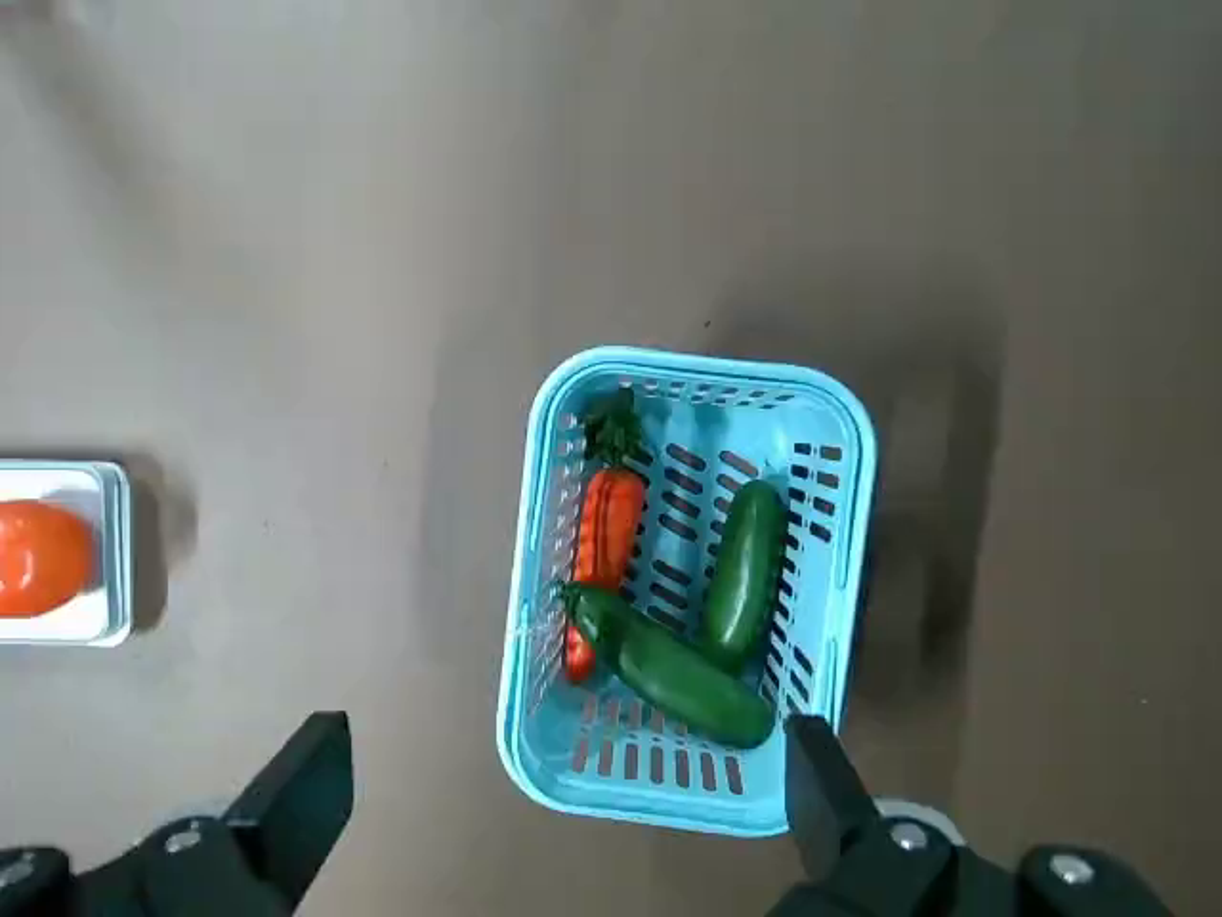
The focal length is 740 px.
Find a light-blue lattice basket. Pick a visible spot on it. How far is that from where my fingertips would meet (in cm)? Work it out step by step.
Where the fingertips would meet: at (572, 721), depth: about 15.6 cm
Light-blue lattice basket: at (543, 633), depth: about 48.7 cm
Forward = object depth - fingertip depth = 48.7 - 15.6 = 33.1 cm
Right of the fingertips: about -3.8 cm
Down from the fingertips: about 5.8 cm
Distance = sqrt(forward^2 + right^2 + down^2) = sqrt(33.1^2 + (-3.8)^2 + 5.8^2) = 33.8 cm
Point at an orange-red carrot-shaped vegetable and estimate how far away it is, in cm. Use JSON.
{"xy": [608, 528], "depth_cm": 54.0}
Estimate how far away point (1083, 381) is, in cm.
55.8
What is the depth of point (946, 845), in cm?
9.5
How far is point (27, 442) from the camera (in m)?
0.600
